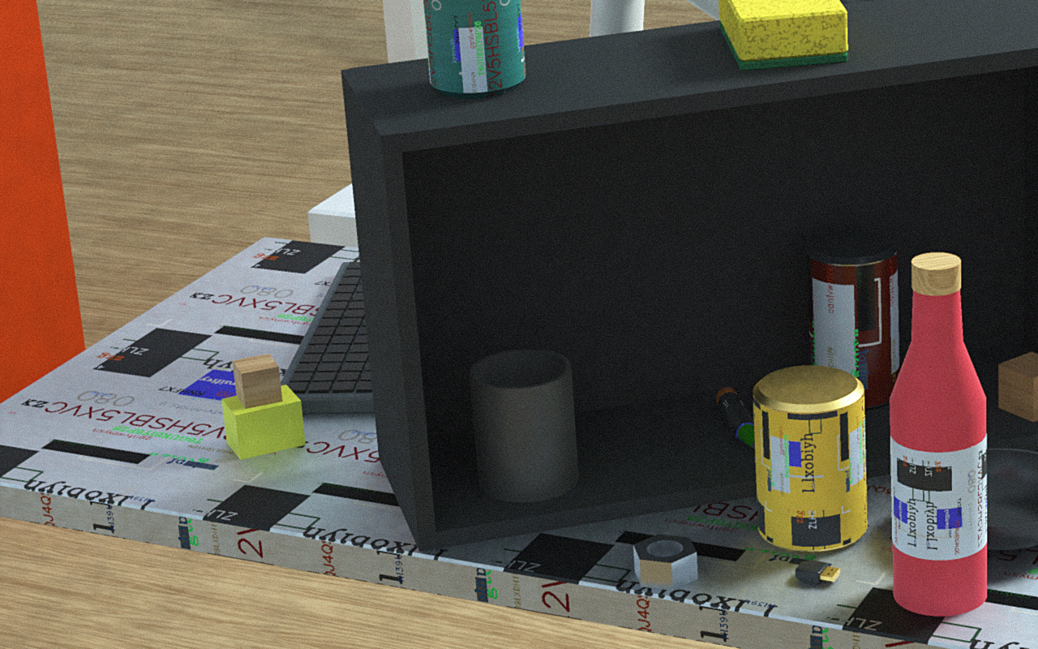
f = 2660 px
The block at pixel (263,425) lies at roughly 1.99 meters from the camera.
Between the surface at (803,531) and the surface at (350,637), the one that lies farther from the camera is the surface at (350,637).
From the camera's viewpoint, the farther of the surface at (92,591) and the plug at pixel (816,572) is the surface at (92,591).
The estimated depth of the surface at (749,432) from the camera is 1.92 meters.
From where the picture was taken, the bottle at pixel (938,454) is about 1.65 meters away.
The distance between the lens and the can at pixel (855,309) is 1.93 meters.
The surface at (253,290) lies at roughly 2.33 meters from the camera.
